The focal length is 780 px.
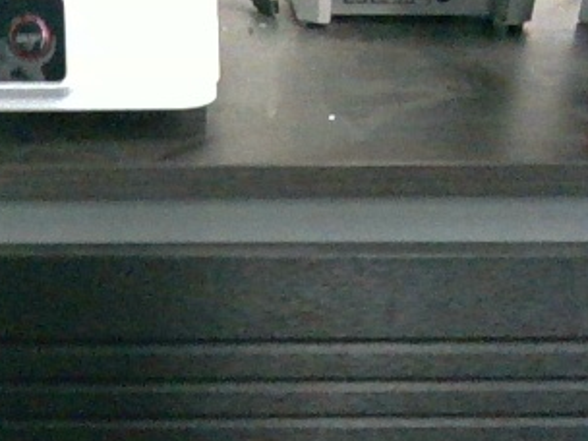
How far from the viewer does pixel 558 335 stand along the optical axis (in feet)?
1.25

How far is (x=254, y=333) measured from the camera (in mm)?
364

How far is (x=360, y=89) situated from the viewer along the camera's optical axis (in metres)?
0.44

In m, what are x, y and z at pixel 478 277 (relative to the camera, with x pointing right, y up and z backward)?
(0.083, -0.027, -0.367)

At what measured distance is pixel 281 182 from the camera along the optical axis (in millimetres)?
339

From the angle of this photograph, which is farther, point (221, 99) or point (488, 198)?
point (221, 99)

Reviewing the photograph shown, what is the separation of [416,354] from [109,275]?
150mm

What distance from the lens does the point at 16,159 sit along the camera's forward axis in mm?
322

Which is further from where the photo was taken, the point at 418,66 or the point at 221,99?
the point at 418,66

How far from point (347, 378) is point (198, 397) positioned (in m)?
0.07

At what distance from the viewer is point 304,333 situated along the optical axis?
36.7 centimetres

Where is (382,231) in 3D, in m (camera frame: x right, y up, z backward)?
(0.038, -0.005, -0.354)

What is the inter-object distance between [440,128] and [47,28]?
0.599 ft

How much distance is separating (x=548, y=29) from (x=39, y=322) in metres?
0.44

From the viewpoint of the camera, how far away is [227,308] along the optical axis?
0.36 meters

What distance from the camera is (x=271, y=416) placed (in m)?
0.38

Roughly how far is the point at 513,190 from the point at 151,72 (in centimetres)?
16.3

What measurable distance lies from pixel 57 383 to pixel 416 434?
18.1 centimetres

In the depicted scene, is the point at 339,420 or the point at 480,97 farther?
the point at 480,97

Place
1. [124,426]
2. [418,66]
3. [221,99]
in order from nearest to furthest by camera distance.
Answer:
[124,426] → [221,99] → [418,66]

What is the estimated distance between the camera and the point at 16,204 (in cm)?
32.8

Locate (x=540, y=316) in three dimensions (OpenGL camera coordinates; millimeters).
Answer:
(114, -45, -377)

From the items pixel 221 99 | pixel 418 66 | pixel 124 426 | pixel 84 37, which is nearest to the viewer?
pixel 84 37
